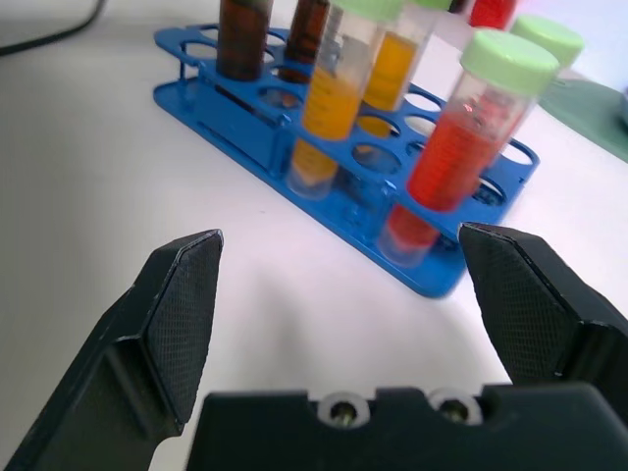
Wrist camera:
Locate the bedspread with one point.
Not in view
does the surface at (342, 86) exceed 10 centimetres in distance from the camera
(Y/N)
Y
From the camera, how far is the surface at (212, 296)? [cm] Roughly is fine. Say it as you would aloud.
Ten centimetres
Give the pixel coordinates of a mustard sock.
No mustard sock in view
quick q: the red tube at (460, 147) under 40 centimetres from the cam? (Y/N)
Y
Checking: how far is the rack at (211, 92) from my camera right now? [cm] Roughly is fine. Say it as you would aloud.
Twenty-three centimetres
